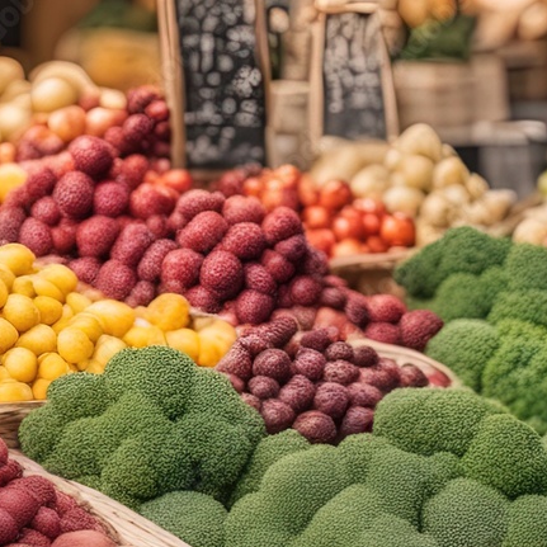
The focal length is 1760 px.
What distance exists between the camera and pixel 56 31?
993 cm

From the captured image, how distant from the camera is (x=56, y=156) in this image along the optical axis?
5.27 meters

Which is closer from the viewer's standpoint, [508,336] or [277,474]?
[277,474]

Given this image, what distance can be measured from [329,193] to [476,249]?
63 centimetres

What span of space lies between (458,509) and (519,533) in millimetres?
272

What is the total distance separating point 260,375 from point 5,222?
3.56ft

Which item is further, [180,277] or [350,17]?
[350,17]

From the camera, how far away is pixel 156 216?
16.3ft

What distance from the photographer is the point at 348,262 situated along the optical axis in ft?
18.1

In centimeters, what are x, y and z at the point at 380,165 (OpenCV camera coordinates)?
(38, -39, 632)

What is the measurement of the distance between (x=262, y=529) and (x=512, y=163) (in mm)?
4688

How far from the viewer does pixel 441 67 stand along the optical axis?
8109 millimetres

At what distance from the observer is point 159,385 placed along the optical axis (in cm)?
379

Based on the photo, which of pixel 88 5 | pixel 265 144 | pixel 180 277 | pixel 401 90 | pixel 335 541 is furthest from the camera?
pixel 88 5

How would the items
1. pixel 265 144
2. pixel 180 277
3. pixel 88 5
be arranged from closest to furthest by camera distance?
pixel 180 277, pixel 265 144, pixel 88 5

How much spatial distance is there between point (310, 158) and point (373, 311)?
5.32ft

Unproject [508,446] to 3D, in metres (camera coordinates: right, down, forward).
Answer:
(0.53, 0.39, 3.97)

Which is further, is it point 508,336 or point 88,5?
point 88,5

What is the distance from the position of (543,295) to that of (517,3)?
4925mm

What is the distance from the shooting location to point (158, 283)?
4.83 meters

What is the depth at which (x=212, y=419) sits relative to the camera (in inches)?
150

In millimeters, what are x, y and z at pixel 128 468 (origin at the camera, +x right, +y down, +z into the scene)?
(-302, 408, 3696)

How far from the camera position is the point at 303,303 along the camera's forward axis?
4.84 metres
